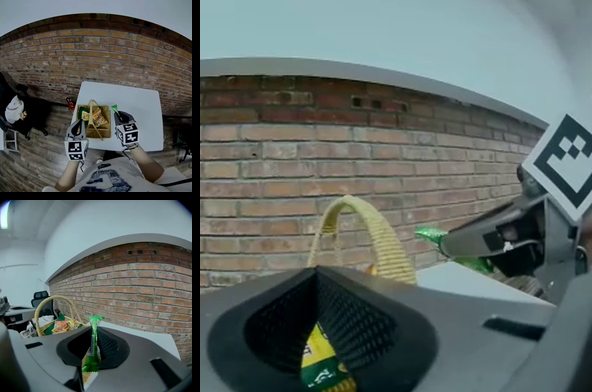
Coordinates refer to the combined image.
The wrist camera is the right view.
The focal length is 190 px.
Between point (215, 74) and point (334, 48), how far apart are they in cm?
36.2

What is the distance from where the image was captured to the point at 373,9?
473mm

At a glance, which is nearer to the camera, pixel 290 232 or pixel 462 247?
pixel 462 247

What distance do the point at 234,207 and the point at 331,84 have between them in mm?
514

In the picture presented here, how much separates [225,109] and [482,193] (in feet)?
3.70

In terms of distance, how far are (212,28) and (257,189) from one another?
0.49m

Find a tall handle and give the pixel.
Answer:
(359, 227)

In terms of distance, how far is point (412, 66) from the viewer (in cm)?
55.3

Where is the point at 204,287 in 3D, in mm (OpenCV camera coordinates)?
(-550, 324, 362)

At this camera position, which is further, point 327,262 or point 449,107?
point 449,107

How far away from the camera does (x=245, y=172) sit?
0.42 metres

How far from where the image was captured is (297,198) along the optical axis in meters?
0.51

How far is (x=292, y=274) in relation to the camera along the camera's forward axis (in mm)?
90

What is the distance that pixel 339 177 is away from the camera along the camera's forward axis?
585 millimetres

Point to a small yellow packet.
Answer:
(317, 349)

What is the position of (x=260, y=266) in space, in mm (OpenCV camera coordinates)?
(-387, 233, 464)

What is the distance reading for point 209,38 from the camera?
21.7cm

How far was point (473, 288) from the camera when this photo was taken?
0.66 meters
